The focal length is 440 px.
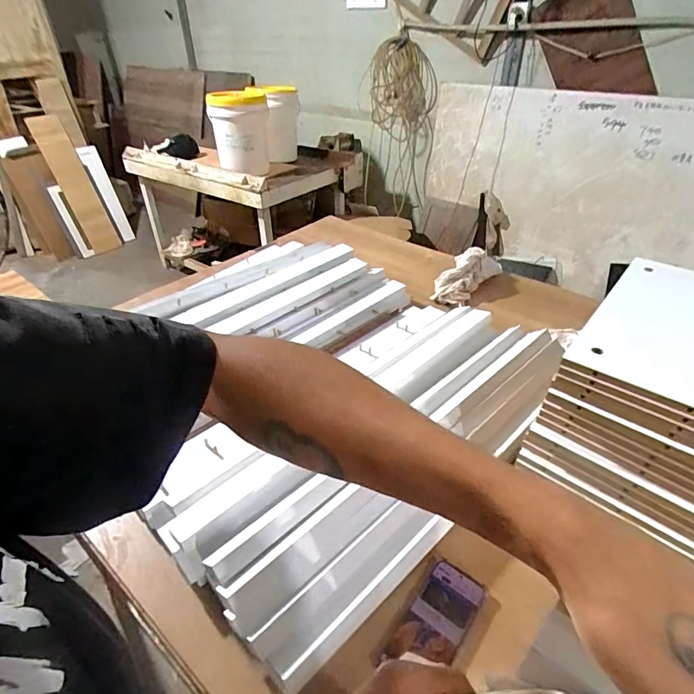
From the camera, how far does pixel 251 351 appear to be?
298 mm

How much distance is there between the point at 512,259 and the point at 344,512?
251.8 centimetres

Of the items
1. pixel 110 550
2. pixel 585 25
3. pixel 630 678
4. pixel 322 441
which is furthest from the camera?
pixel 585 25

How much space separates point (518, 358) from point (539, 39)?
2.155m

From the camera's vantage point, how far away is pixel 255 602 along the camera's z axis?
514mm

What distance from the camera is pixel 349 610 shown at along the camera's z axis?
0.534 m

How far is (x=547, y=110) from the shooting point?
2.349 m

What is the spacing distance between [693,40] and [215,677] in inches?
108.48

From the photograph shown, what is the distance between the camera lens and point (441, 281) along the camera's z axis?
124.9 centimetres

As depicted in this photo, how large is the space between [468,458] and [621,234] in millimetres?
2651

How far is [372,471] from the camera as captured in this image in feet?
0.799

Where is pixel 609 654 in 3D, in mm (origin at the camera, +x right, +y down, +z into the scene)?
(99, 116, 165)

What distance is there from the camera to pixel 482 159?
104.26 inches

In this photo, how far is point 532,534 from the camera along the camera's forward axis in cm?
18.8

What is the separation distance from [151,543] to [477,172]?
8.733ft

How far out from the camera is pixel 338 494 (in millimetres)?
603

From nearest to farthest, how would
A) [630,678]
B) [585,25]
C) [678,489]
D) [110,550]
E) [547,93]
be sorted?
[630,678] < [678,489] < [110,550] < [585,25] < [547,93]

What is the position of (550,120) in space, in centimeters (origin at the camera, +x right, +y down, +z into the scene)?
(109.5, -122.3, 235.6)

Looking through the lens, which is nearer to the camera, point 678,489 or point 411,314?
point 678,489

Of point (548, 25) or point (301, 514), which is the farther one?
point (548, 25)

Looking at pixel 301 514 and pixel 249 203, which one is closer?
pixel 301 514

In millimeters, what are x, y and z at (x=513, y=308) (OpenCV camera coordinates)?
(494, -114, 1295)

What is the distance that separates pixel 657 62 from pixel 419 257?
161.7 cm
